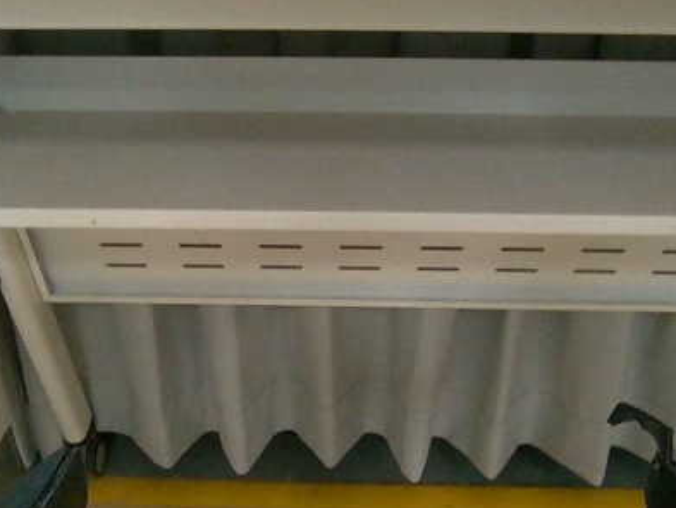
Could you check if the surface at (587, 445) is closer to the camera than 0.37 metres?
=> No.
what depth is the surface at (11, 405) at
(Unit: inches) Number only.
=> 35.5
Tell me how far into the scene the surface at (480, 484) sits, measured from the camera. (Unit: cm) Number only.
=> 88.8
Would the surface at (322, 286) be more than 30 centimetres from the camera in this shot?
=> Yes.
